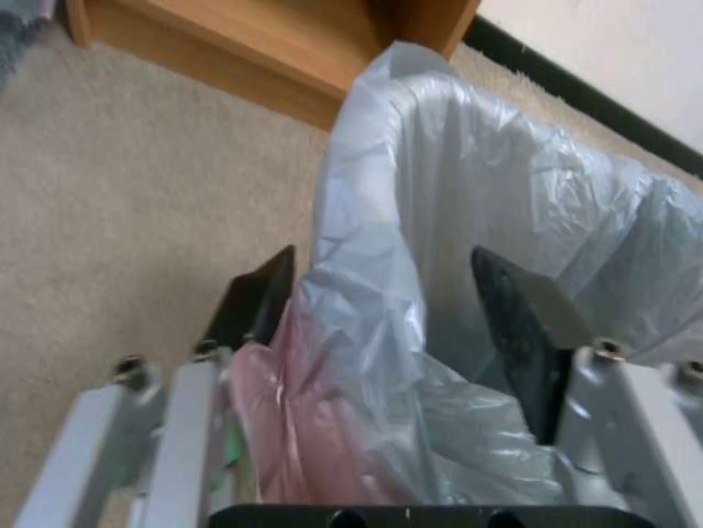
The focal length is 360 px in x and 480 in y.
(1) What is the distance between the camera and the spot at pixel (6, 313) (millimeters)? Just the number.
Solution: 271
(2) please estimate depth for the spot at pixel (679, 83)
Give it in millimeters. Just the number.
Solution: 850
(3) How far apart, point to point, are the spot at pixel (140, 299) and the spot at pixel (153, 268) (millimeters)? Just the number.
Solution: 25
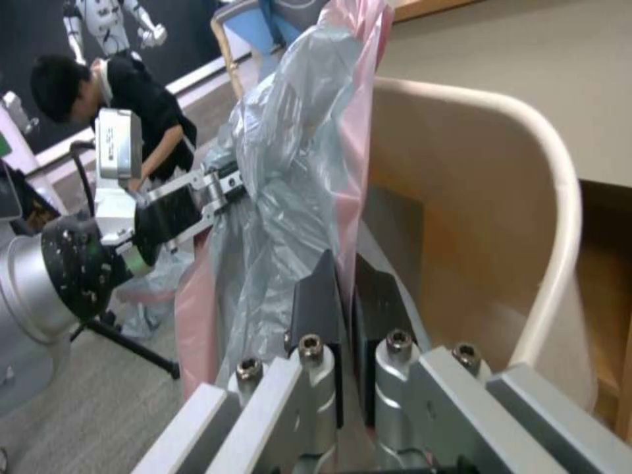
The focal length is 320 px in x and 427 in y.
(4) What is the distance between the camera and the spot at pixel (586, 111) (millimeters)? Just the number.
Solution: 323
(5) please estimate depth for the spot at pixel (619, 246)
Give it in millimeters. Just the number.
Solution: 513
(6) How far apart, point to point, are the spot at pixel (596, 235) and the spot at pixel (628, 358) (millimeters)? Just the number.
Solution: 219
